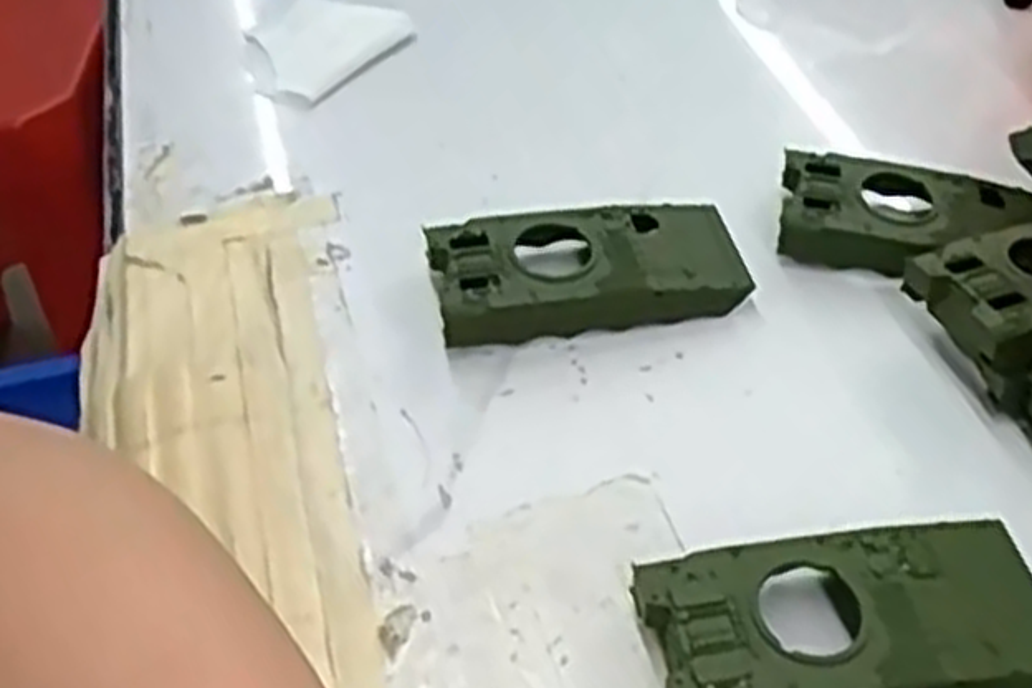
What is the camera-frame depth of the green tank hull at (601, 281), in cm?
41.1
